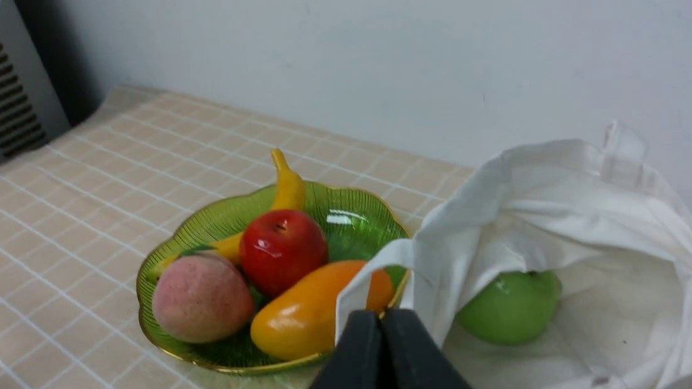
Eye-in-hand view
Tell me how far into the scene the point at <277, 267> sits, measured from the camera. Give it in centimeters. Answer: 43.9
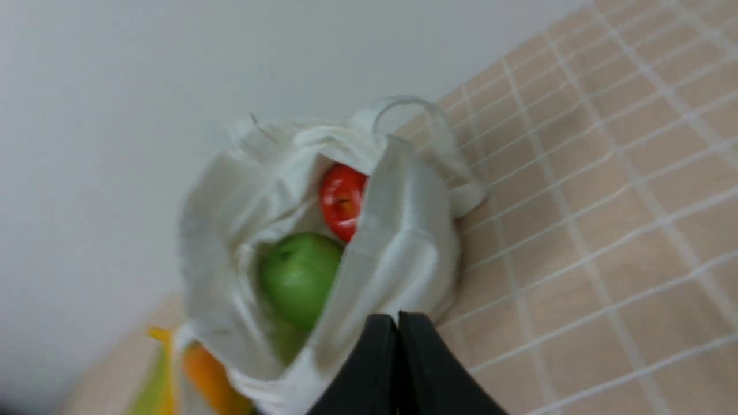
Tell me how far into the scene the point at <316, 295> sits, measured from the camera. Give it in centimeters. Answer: 39.1
